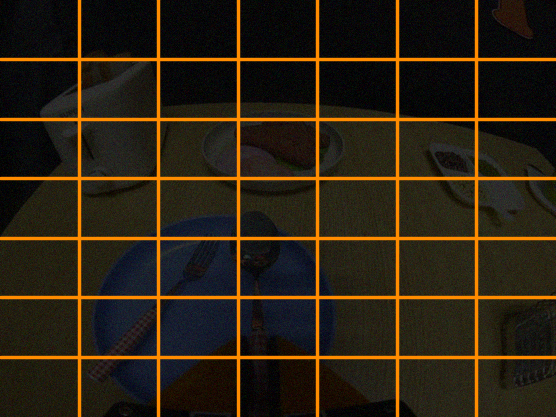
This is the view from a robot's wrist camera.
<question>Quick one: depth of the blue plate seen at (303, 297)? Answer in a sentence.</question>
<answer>The blue plate seen at (303, 297) sits 219 mm from the camera.</answer>
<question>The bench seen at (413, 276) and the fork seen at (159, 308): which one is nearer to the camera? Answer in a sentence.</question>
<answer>Between the bench seen at (413, 276) and the fork seen at (159, 308), the one that comes first in depth is the fork.</answer>
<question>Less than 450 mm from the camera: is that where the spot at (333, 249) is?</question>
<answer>yes</answer>
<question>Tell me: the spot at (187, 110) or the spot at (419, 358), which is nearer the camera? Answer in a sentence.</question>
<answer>Looking at the spot at (187, 110) and the spot at (419, 358), what sits nearer the lens is the spot at (419, 358).</answer>
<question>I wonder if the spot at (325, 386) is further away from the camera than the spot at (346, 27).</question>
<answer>no</answer>
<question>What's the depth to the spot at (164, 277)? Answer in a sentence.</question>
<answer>From the viewpoint of this photo, the spot at (164, 277) is 234 mm away.</answer>
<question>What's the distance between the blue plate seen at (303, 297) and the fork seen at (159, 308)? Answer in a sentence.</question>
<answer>The distance from the blue plate seen at (303, 297) to the fork seen at (159, 308) is 119 mm.</answer>
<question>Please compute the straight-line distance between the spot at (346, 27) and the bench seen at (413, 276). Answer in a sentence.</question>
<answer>The vector from the spot at (346, 27) to the bench seen at (413, 276) has a length of 575 mm.</answer>
